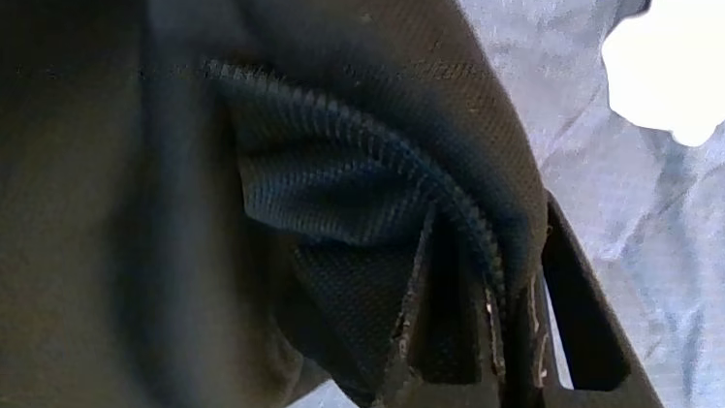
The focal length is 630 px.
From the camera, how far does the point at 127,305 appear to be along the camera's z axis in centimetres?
16.6

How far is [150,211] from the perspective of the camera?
161mm

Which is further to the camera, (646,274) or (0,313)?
(646,274)

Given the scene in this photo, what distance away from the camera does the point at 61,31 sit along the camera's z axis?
151 millimetres

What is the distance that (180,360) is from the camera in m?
0.167

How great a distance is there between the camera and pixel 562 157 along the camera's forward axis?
0.216m

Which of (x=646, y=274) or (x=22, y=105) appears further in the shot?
(x=646, y=274)

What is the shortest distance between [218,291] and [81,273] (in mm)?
34

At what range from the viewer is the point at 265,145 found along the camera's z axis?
0.149 meters

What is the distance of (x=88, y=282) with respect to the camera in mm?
165

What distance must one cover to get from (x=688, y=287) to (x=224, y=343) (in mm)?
180

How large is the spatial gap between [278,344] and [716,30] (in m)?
0.213

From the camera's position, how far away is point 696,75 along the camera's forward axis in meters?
0.239

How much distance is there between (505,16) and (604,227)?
0.277 ft

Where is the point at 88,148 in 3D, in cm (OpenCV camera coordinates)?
(-6.5, -1.3, 15.7)

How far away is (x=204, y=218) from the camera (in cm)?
15.9

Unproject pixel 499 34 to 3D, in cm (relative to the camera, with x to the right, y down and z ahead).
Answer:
(4.5, -5.6, 20.1)

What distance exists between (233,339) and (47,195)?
57 millimetres

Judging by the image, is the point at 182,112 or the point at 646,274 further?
the point at 646,274

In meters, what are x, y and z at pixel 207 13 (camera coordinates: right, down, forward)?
(-0.033, -0.042, 0.141)

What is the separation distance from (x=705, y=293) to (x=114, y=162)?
21.9 cm
